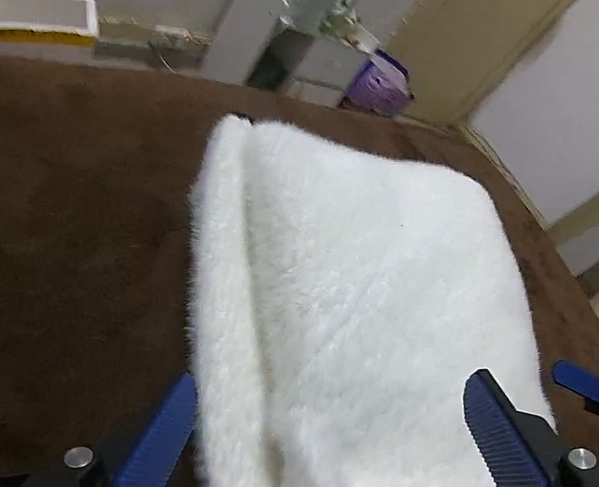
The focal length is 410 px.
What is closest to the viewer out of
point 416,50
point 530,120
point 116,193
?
point 116,193

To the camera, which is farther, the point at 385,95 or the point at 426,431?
the point at 385,95

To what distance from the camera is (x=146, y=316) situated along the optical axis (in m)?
0.181

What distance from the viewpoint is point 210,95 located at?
0.328 m

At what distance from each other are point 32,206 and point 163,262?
7.8 centimetres

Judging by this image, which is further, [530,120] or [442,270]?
[530,120]

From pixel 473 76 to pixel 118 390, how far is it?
8.079ft

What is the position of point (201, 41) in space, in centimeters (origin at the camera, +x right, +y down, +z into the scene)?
(-32.8, -66.8, 120.9)

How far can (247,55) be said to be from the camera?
3.673 ft

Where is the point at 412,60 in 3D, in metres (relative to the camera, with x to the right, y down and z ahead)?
(0.541, -0.906, 1.810)

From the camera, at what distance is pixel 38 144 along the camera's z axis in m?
0.200

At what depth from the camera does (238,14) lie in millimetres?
1130

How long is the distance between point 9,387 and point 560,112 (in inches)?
102.13

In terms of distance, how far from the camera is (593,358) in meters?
0.460

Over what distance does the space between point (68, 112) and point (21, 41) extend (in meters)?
0.715

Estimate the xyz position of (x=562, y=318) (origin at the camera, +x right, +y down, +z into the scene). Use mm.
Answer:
(355, 97, 465)

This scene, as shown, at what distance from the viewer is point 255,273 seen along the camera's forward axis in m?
0.187

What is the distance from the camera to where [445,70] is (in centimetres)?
196.8

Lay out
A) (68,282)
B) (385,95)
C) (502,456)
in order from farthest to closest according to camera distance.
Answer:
(385,95)
(68,282)
(502,456)

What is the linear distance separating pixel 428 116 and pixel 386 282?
2.347m

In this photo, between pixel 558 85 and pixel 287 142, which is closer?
pixel 287 142

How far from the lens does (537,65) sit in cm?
201.0

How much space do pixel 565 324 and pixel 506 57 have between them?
219.3cm
